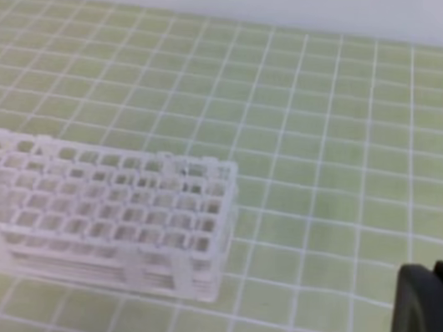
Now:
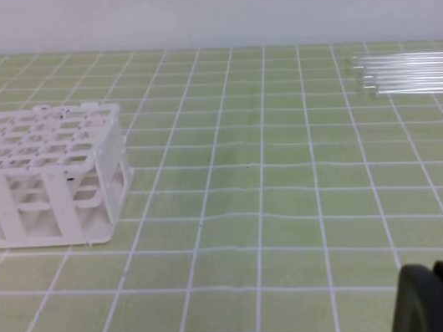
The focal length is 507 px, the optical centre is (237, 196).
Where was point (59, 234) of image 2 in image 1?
[173, 287]
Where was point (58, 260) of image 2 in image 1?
[171, 313]
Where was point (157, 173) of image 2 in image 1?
[259, 217]
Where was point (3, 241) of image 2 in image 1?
[125, 284]
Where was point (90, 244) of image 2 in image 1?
[198, 301]
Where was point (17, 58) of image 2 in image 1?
[125, 15]
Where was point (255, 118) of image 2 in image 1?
[358, 156]
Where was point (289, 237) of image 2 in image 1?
[377, 331]
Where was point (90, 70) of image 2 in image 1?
[197, 49]
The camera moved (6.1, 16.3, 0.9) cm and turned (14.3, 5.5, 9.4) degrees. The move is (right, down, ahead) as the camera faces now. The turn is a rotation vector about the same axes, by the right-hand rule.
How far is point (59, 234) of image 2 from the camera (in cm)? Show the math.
Match in image 1: (173, 287)
Lens distortion: small
Corrected for the turn = (173, 287) rotated by (-14.3, -5.5, -9.4) degrees = (144, 444)
Disparity in y = 444 − 234 = 210 px
Pixels from centre = 444 − 196 = 248 px
Depth = (focal length × move down − pixels from centre × move ahead) ÷ disparity = (507 × 16.3 − 248 × 0.9) ÷ 210 = (8264.1 − 223.2) ÷ 210 = 8040.9 ÷ 210 = 38.3 cm
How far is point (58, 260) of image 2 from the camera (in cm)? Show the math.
Match in image 1: (171, 313)
Lens distortion: small
Corrected for the turn = (171, 313) rotated by (-14.3, -5.5, -9.4) degrees = (145, 476)
Disparity in y = 476 − 260 = 216 px
Pixels from centre = 476 − 196 = 280 px
Depth = (focal length × move down − pixels from centre × move ahead) ÷ disparity = (507 × 16.3 − 280 × 0.9) ÷ 216 = (8264.1 − 252) ÷ 216 = 8012.1 ÷ 216 = 37.1 cm
